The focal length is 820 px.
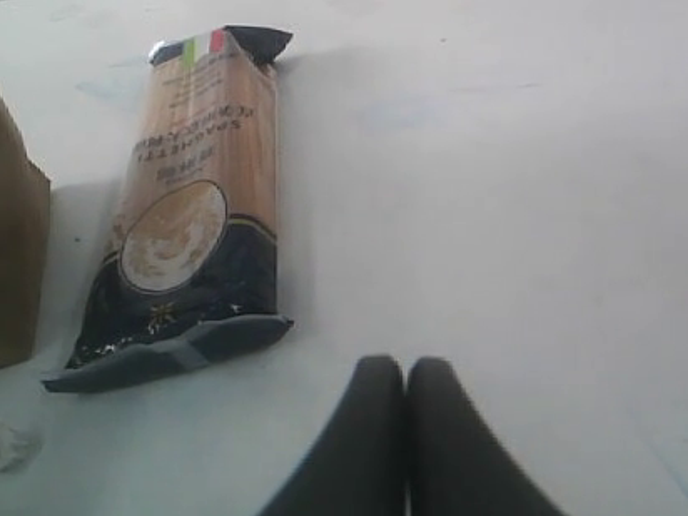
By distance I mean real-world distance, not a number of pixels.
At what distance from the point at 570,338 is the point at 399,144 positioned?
0.172m

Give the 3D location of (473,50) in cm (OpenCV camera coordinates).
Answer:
(8.3, -13.3, 51.9)

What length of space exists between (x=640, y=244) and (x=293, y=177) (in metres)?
0.191

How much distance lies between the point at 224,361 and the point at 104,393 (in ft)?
0.172

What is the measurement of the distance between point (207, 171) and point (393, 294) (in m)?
0.114

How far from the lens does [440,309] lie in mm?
358

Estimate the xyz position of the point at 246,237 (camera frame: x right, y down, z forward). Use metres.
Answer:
(-0.044, -0.009, 0.372)

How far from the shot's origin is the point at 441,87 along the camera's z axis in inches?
19.48

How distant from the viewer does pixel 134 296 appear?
36.8cm

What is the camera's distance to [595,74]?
46.7 centimetres

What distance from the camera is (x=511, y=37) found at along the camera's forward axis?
522 mm

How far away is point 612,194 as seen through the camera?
388 millimetres

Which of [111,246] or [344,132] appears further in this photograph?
[344,132]

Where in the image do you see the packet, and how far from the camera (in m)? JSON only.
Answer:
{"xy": [184, 227], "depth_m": 0.387}

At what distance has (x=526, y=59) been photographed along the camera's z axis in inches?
19.54

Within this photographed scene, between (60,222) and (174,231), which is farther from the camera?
(60,222)

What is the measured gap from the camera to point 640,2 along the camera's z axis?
0.519 metres

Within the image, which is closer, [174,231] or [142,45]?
[174,231]
